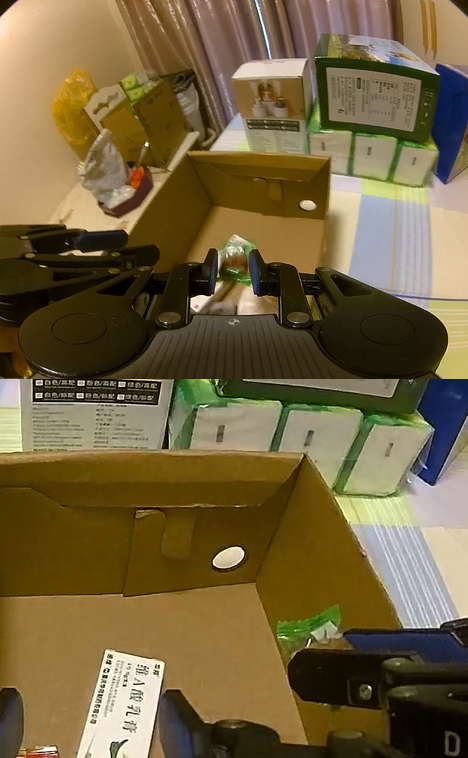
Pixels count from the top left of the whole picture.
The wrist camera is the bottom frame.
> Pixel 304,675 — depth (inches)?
Approx. 7.4 inches.
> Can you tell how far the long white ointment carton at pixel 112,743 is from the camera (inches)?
Approx. 11.1 inches.
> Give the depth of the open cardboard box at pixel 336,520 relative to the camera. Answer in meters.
Approx. 0.310 meters.
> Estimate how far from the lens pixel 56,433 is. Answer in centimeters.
Approx. 44.5 centimeters.
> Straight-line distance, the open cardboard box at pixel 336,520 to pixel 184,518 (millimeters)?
Approx. 98 millimeters.
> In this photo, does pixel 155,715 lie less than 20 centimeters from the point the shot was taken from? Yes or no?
No.
